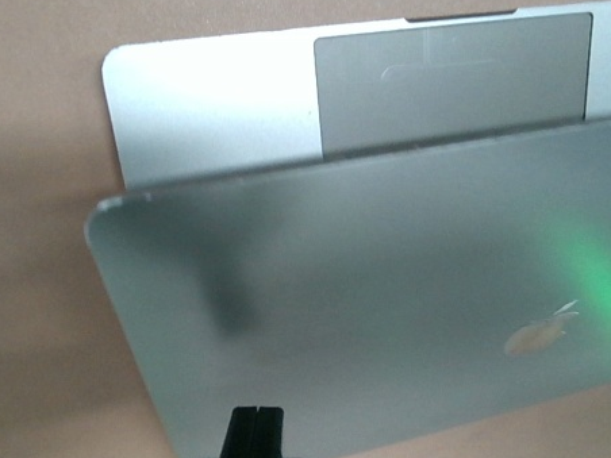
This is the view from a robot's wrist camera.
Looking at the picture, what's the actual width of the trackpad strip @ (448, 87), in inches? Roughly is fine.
2in
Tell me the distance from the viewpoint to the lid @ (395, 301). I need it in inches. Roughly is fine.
10in
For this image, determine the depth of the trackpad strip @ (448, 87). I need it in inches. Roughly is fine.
9in
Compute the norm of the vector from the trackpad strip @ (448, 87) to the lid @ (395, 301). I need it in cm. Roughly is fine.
10cm
